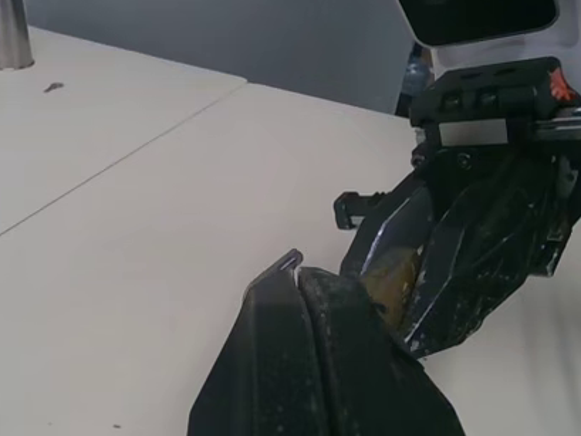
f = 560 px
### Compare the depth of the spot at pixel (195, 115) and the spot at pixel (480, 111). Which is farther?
The spot at pixel (195, 115)

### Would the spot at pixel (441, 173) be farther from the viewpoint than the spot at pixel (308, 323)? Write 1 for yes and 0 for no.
1

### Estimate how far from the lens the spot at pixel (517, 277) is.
Approx. 128 millimetres

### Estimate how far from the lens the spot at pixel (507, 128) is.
Approx. 156 millimetres

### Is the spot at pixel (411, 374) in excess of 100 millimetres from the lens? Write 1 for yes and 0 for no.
0

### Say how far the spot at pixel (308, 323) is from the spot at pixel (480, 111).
Approx. 107 millimetres

